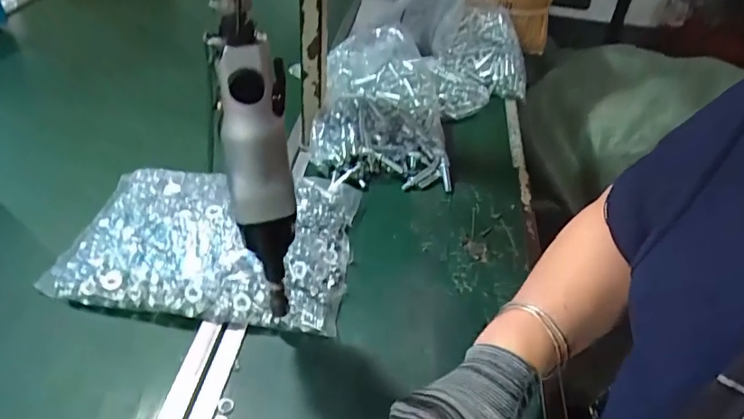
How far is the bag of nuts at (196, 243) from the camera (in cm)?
53.4
